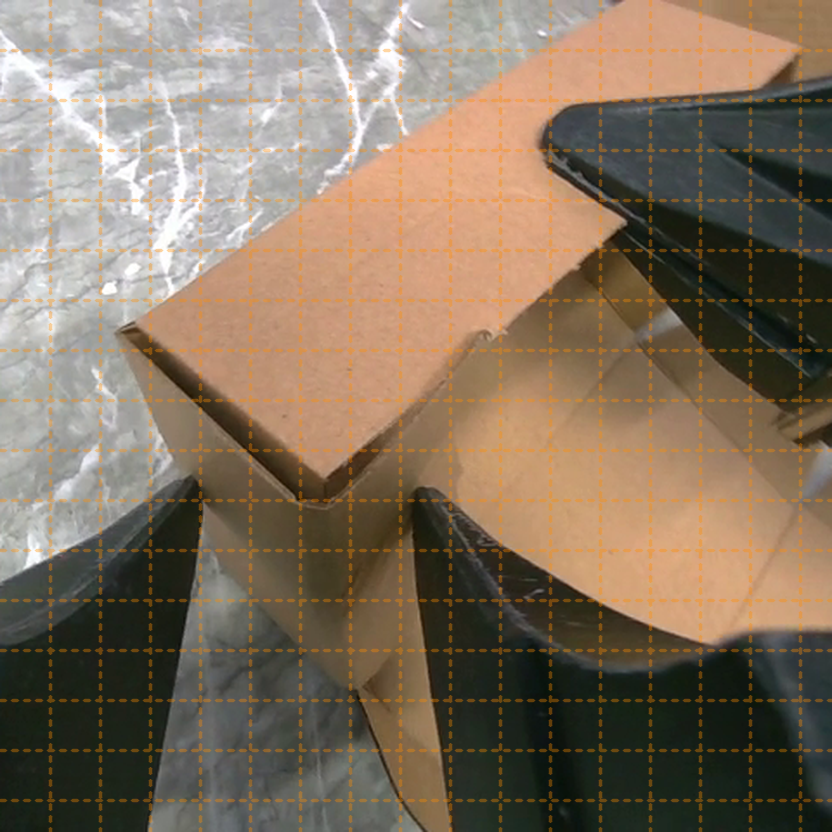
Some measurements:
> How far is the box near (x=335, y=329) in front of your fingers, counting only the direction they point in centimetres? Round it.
1 centimeter
